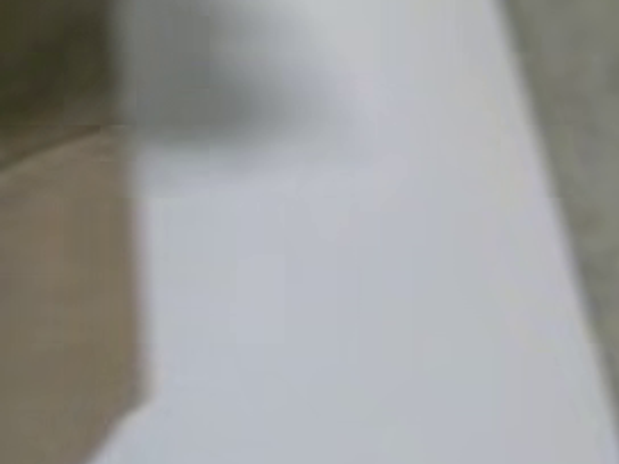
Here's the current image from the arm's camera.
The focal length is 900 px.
- How far is pixel [556, 189] located from pixel [533, 205]? I need it in cm. Digits only.
= 4.4
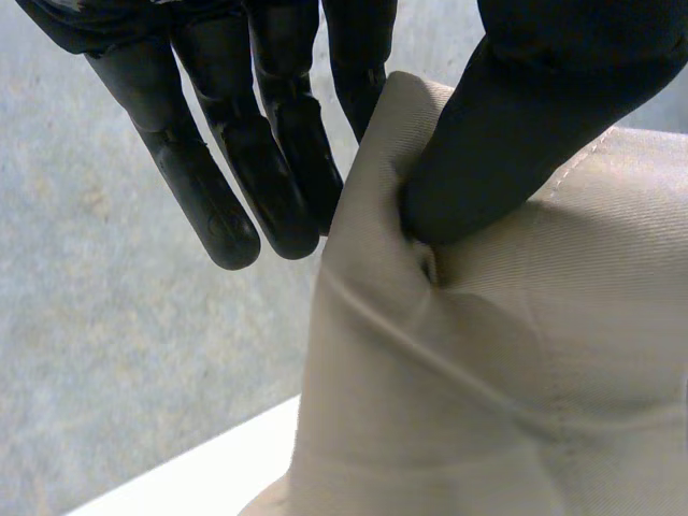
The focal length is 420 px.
- How far is pixel [25, 359] located from pixel [61, 59]? I need it in cm. Digits only.
= 42.2
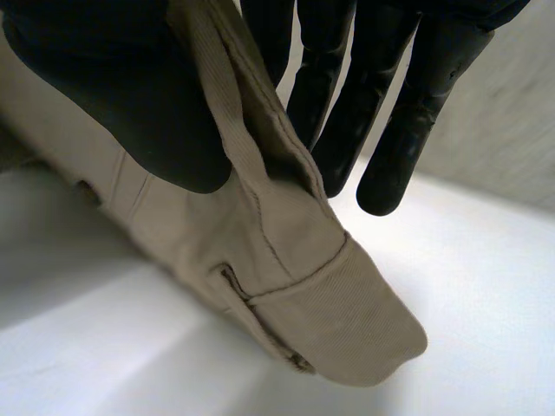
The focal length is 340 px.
- How far is pixel [480, 105] located from pixel [489, 52]? I need it in cm. Digits only.
= 7.3
